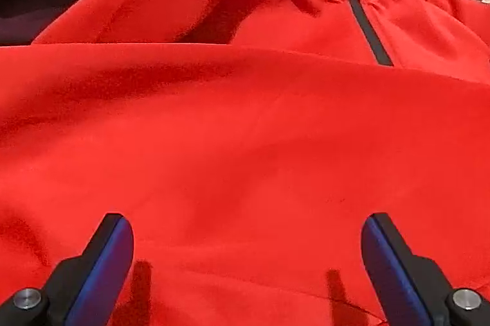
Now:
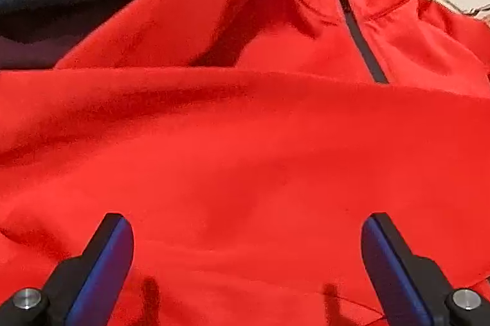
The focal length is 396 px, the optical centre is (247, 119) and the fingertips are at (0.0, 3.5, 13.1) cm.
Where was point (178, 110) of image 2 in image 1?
[165, 90]
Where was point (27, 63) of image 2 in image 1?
[3, 39]
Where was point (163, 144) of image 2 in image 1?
[147, 127]
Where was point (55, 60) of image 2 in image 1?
[33, 35]
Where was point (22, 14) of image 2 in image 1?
out of view
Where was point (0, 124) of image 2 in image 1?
out of view
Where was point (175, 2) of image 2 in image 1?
out of view
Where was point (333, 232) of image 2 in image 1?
[330, 226]
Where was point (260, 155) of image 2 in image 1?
[254, 141]
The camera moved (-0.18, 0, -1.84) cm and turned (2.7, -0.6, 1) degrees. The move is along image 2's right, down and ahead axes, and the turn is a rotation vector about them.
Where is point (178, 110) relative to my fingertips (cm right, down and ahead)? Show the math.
Match in image 1: (165, 90)
Lens distortion: small
With the camera's turn undone = (165, 90) rotated by (-2.7, 0.6, -1) degrees = (169, 110)
Disparity in x = 169 - 178 = -9 px, too small to triangulate
Depth ≈ 21.5 cm
Right of the camera = (x - centre x) · depth / focal length = (178 - 247) · 21.5 / 396 = -3.7 cm
Down from the camera = (y - centre y) · depth / focal length = (110 - 119) · 21.5 / 396 = -0.5 cm
Offset = (right, down, depth) - fingertips = (-3.7, -0.5, 21.5) - (0.0, 3.5, 13.1) = (-3.7, -4.0, 8.4) cm
Between the fingers? no
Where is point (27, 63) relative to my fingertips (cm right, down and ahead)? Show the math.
Match in image 1: (3, 39)
Lens distortion: too large to triangulate
Depth ≈ 19.5 cm
Right of the camera ≈ -12.3 cm
Down from the camera ≈ -3.1 cm
Offset = (right, down, depth) - fingertips = (-12.3, -3.1, 19.5) - (0.0, 3.5, 13.1) = (-12.3, -6.6, 6.4) cm
Between the fingers? no
